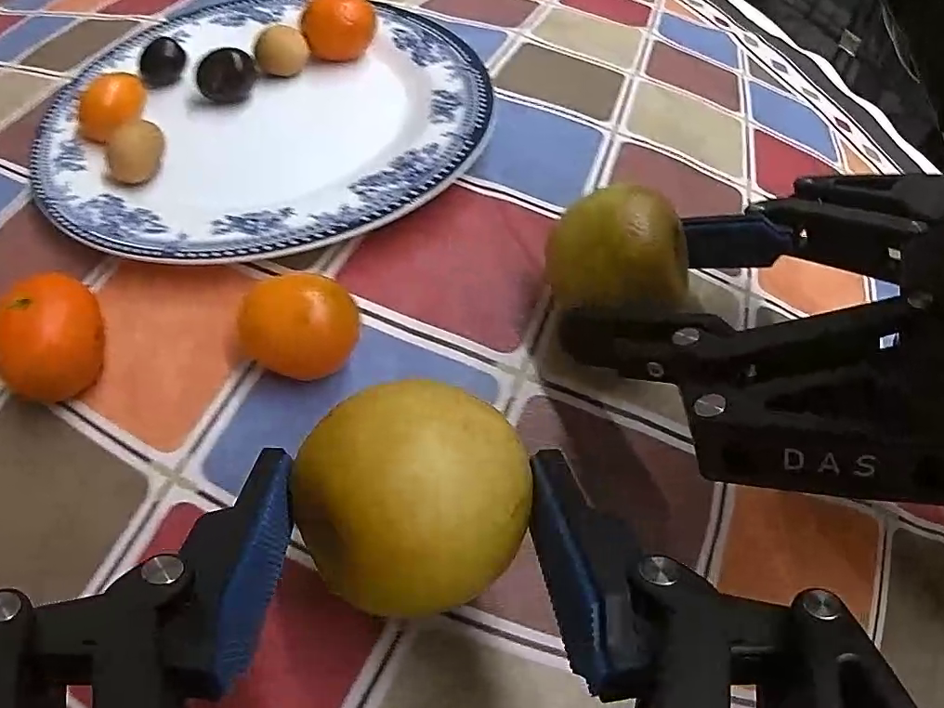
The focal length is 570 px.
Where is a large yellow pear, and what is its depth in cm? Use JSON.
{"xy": [413, 480], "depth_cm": 9.0}
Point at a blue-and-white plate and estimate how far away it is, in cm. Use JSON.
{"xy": [331, 153], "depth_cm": 22.7}
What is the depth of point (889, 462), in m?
0.076
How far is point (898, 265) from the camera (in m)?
0.119
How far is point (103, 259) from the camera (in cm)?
19.3
